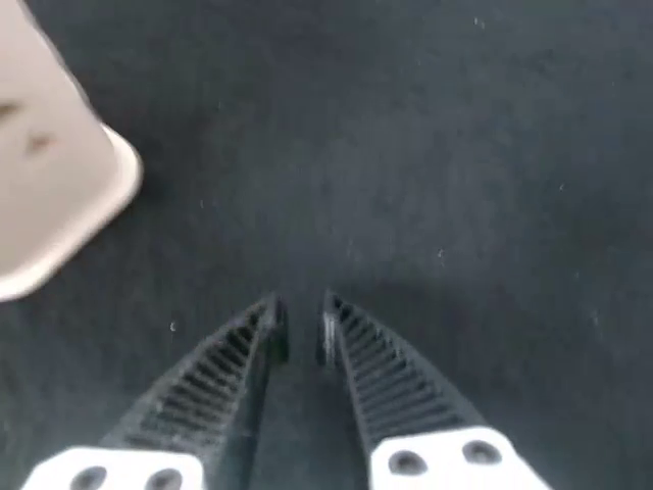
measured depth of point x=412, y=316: 155 mm
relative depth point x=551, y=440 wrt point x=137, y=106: -24 mm
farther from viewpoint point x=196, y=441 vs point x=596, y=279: point x=596, y=279
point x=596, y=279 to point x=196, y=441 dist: 143 mm
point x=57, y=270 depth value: 152 mm
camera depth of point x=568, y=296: 159 mm
